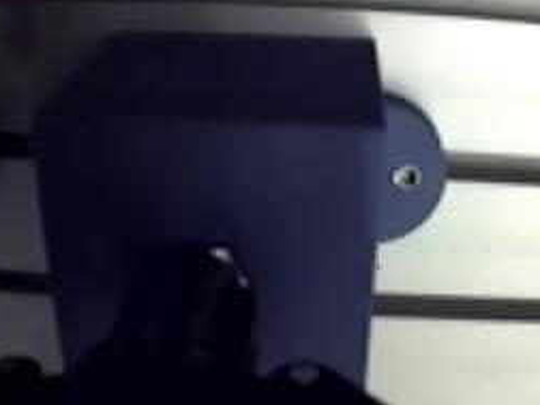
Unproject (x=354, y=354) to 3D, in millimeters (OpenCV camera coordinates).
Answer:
(19, 35, 186)

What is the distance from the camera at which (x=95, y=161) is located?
0.171m

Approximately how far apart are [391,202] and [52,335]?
0.131 metres

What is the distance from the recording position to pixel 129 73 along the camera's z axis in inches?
7.57

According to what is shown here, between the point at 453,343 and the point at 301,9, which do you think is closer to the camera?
the point at 301,9

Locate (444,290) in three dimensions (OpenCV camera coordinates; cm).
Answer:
(5.6, 2.8, 25.8)

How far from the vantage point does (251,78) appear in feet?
0.625

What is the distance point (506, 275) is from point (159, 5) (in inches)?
5.32

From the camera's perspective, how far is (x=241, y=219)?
0.174 metres

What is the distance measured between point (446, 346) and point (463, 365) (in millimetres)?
11

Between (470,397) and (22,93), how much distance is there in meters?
0.181

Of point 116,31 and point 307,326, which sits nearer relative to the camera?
point 307,326

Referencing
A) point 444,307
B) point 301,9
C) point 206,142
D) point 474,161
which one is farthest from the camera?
point 444,307

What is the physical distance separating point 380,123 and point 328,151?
12 mm

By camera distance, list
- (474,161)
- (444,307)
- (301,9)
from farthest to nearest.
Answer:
(444,307), (474,161), (301,9)

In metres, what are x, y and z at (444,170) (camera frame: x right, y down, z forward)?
(0.049, -0.009, 0.229)

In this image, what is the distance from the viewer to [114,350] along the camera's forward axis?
136mm

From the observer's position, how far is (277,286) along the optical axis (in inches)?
7.10

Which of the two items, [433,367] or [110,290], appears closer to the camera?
[110,290]

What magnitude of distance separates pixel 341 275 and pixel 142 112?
55mm

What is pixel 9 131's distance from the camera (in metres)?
0.247

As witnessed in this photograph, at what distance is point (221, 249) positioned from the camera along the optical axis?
6.95 inches

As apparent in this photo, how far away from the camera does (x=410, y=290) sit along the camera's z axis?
25.9 cm
